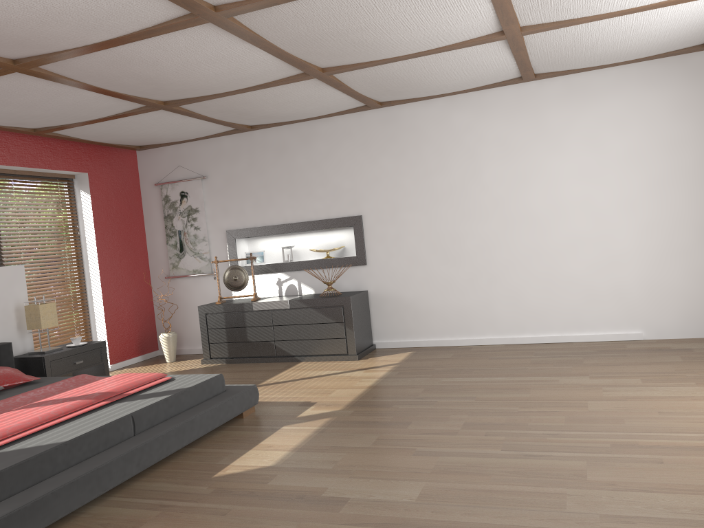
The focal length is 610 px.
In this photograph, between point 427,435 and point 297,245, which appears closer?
point 427,435

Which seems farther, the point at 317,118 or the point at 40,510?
the point at 317,118

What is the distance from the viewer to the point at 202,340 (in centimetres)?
632

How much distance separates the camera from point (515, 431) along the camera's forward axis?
334 cm

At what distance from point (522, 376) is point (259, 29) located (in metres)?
3.00

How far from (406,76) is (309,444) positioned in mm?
2817

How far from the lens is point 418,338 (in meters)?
6.09

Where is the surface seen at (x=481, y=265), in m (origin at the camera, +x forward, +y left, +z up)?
(5.83, -1.24, -0.02)

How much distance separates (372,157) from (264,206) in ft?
4.32

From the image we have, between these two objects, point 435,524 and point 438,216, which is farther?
point 438,216

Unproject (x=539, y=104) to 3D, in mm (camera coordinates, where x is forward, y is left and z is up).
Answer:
(5540, -1702, 1446)

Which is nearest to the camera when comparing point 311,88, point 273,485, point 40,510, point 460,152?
point 40,510

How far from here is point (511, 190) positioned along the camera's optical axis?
568 cm

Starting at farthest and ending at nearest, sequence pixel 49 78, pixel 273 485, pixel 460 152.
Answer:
pixel 460 152, pixel 49 78, pixel 273 485

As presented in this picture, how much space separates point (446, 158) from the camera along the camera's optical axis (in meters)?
5.87

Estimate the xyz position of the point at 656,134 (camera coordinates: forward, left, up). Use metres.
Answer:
(5.23, -2.61, 1.11)

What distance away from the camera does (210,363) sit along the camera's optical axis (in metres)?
6.28

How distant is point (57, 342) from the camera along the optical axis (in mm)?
6138

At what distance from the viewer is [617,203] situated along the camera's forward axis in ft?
17.6

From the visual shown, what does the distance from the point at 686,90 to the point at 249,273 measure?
4.51 metres

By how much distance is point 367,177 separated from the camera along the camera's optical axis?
6160mm

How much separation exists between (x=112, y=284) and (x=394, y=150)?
334cm

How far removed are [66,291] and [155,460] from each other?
3.58 m
